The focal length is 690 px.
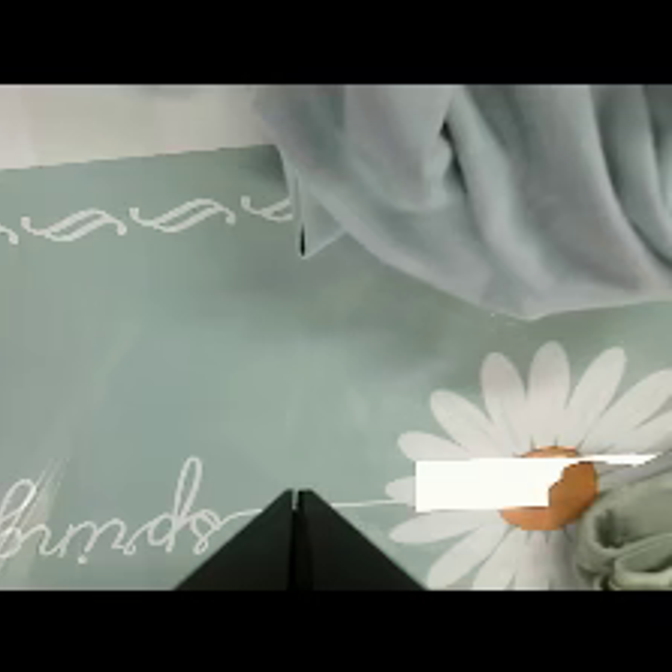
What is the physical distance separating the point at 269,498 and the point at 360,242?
113 millimetres

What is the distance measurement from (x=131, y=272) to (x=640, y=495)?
0.214 metres

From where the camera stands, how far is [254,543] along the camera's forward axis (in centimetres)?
15.0

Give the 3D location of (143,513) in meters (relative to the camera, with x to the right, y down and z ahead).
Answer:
(-0.080, 0.074, 0.280)

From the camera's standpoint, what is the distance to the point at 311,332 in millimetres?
251

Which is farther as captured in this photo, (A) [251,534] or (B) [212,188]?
(B) [212,188]

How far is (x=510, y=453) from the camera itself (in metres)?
0.277

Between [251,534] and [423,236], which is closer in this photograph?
[251,534]

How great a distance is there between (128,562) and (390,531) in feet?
0.375

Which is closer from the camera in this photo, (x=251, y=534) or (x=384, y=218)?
(x=251, y=534)

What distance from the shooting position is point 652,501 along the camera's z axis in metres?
0.280

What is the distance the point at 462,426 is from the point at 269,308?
0.089 m

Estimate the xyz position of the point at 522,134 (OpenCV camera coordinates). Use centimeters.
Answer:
(5.8, -6.3, 22.6)

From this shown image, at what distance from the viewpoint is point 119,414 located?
26.0 centimetres

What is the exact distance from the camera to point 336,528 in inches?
6.37

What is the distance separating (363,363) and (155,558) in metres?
0.128

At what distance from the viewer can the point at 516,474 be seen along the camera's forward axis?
0.281 meters

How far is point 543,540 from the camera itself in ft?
0.969

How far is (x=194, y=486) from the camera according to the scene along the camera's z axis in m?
0.276

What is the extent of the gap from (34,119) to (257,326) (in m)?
0.098

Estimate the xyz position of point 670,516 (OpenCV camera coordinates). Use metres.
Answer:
(0.132, 0.072, 0.280)
